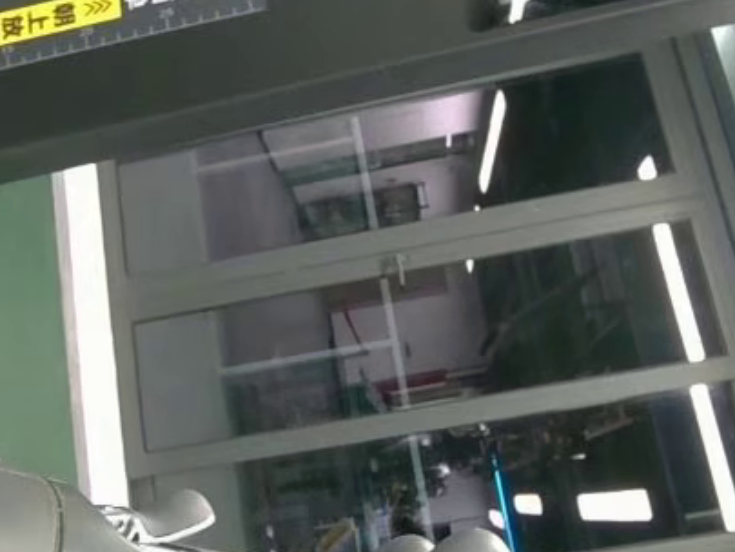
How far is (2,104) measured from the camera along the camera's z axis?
1.591 feet

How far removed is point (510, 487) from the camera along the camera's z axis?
3.040m

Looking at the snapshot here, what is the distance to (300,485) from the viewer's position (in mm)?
3155

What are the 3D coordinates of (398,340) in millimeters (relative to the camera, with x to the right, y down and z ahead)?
(119, 268, 3311)

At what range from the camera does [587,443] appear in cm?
305.4

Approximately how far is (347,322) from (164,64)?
9.564 feet

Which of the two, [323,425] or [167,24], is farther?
[323,425]

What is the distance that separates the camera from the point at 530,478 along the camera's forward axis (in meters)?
3.044

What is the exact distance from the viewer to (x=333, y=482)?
314.1 centimetres

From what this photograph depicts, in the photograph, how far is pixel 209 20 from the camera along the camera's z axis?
479 millimetres

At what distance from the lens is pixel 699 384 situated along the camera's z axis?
2966mm

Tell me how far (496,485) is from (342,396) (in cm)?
69.9

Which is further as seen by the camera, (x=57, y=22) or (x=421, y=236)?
(x=421, y=236)

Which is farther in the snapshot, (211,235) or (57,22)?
(211,235)

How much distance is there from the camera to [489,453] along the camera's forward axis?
3.095 m

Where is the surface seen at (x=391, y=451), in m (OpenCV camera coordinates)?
(0.087, 0.692, 3.150)

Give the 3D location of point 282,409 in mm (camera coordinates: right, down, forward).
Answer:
(-357, 554, 3285)

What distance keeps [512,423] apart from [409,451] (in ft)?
1.347

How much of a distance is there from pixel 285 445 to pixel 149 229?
1139mm

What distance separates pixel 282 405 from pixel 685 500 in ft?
5.097

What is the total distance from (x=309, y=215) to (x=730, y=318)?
5.570 ft
